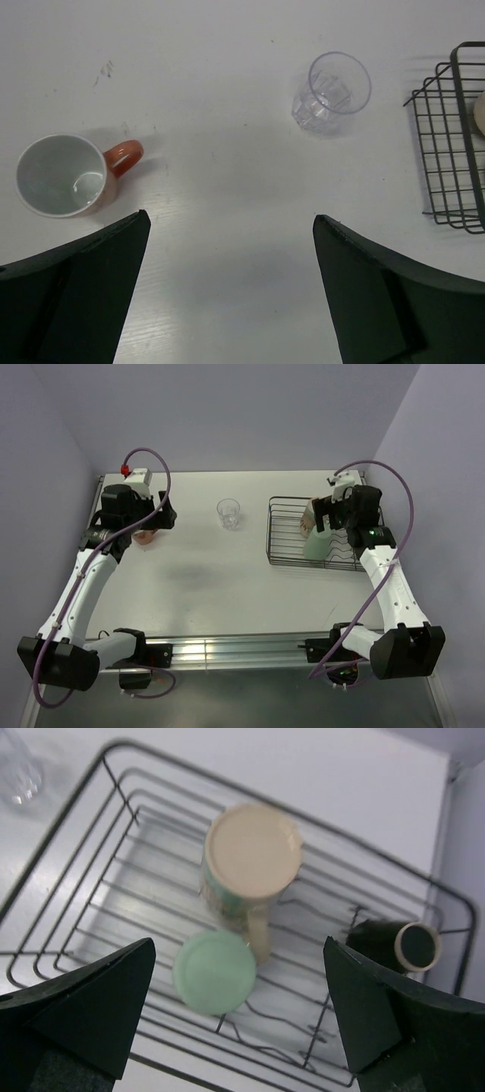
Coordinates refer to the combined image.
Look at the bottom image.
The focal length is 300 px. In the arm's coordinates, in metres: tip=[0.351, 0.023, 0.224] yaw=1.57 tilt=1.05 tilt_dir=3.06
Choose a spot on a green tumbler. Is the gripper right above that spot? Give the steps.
Green tumbler: pixel (214, 971)
Where the gripper would land: (229, 949)
Error right in the image ≈ -0.011 m
Error up in the image ≈ -0.016 m
Image right, in the arm's axes = (cos(yaw), sin(yaw)) = (cos(1.57), sin(1.57)) = (0.001, 1.000)
Image up, in the arm's axes = (-sin(yaw), cos(yaw)) = (-1.000, 0.001)
Move = error right · image right + error up · image up = -0.011 · (0.001, 1.000) + (-0.016) · (-1.000, 0.001) = (0.016, -0.011) m
Goal = tip + move = (0.351, 0.023) + (0.016, -0.011) = (0.367, 0.012) m
Length of the move = √(0.016² + (-0.011)²) = 0.019 m
Lined up (within 0.02 m)? 0.019 < 0.02, so yes
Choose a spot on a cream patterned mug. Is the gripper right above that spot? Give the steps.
Cream patterned mug: pixel (252, 853)
Where the gripper would land: (229, 949)
Error right in the image ≈ 0.016 m
Error up in the image ≈ 0.071 m
Image right, in the arm's axes = (cos(yaw), sin(yaw)) = (cos(1.57), sin(1.57)) = (0.001, 1.000)
Image up, in the arm's axes = (-sin(yaw), cos(yaw)) = (-1.000, 0.001)
Move = error right · image right + error up · image up = 0.016 · (0.001, 1.000) + 0.071 · (-1.000, 0.001) = (-0.071, 0.016) m
Goal = tip + move = (0.351, 0.023) + (-0.071, 0.016) = (0.280, 0.039) m
Length of the move = √((-0.071)² + 0.016²) = 0.073 m
Lined up (within 0.02 m)? 0.073 ≥ 0.02, so no
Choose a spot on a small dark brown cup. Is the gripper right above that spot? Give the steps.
Small dark brown cup: pixel (394, 945)
Where the gripper would land: (229, 949)
Error right in the image ≈ 0.167 m
Error up in the image ≈ 0.007 m
Image right, in the arm's axes = (cos(yaw), sin(yaw)) = (cos(1.57), sin(1.57)) = (0.001, 1.000)
Image up, in the arm's axes = (-sin(yaw), cos(yaw)) = (-1.000, 0.001)
Move = error right · image right + error up · image up = 0.167 · (0.001, 1.000) + 0.007 · (-1.000, 0.001) = (-0.007, 0.167) m
Goal = tip + move = (0.351, 0.023) + (-0.007, 0.167) = (0.344, 0.190) m
Length of the move = √((-0.007)² + 0.167²) = 0.167 m
Lined up (within 0.02 m)? 0.167 ≥ 0.02, so no
